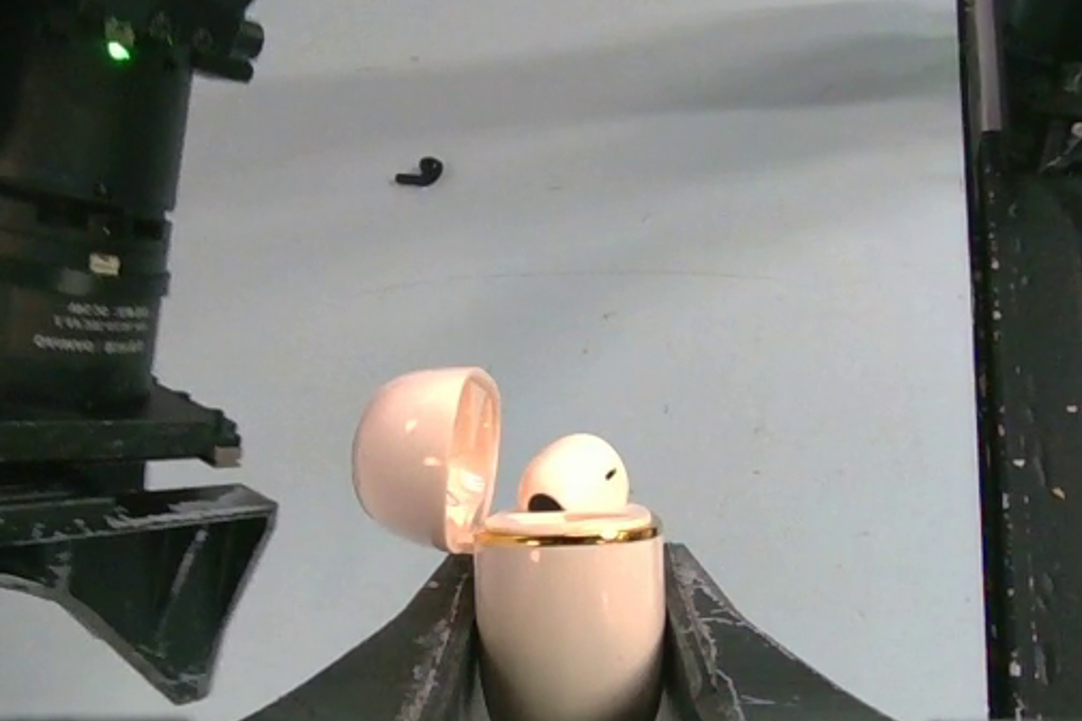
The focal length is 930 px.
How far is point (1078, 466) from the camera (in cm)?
40.7
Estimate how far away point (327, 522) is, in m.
0.46
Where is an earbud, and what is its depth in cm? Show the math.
Position in the image: (574, 481)
Edge pixels: (524, 473), (625, 473)
Span in the image = 625 − 524 = 101 px
Actual span ≈ 1.5 cm
Distance = focal length × actual span ÷ span in the image = 930 × 1.5 ÷ 101 = 13.8 cm
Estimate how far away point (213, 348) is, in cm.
53.4
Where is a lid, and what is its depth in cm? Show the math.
Position in the image: (428, 430)
Edge pixels: (426, 372), (426, 543)
Span in the image = 543 − 372 = 171 px
Actual span ≈ 2.0 cm
Distance = focal length × actual span ÷ span in the image = 930 × 2.0 ÷ 171 = 10.9 cm
